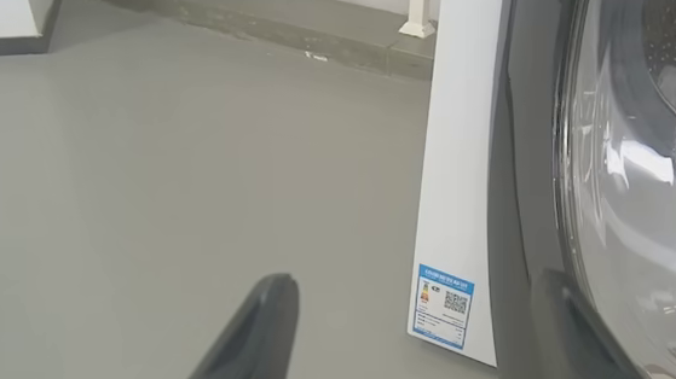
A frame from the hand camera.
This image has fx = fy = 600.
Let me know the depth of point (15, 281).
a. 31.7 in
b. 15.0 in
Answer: a
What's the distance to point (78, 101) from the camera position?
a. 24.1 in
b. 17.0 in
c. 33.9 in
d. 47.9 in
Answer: d
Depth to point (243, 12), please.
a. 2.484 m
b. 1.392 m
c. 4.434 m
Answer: b
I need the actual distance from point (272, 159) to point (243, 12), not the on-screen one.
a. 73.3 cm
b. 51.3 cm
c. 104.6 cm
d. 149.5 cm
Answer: b
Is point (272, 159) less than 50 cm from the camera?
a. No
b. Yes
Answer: a
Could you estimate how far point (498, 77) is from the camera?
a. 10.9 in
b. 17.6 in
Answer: b
